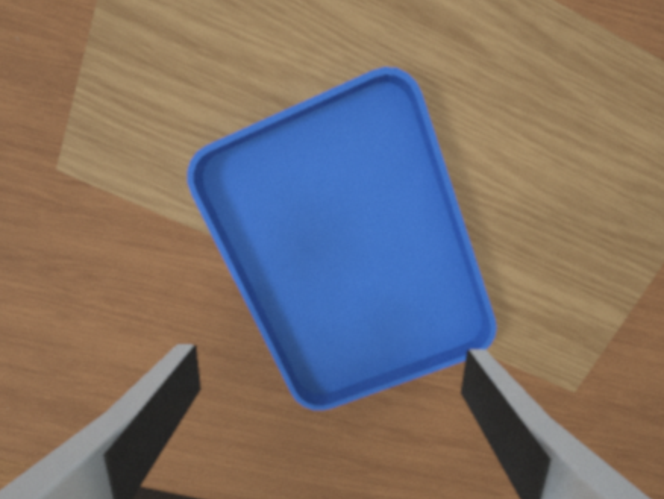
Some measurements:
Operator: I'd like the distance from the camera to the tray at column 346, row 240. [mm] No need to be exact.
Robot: About 262 mm
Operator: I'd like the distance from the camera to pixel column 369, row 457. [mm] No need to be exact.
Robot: About 303 mm
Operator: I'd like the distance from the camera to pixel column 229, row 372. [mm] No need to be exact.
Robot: About 292 mm
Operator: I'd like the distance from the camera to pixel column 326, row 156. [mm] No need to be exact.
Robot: About 251 mm
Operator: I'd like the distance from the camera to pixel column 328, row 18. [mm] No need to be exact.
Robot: About 238 mm
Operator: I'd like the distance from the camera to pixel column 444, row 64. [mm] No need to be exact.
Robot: About 240 mm
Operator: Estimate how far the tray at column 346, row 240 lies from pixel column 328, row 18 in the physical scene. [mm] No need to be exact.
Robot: About 160 mm
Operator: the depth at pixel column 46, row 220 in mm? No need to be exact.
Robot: About 272 mm
